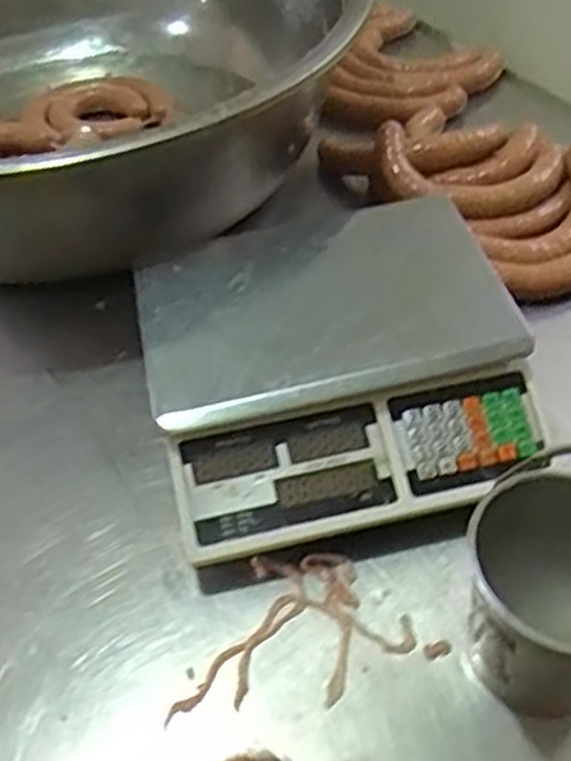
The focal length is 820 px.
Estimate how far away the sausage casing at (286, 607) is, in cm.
65.4
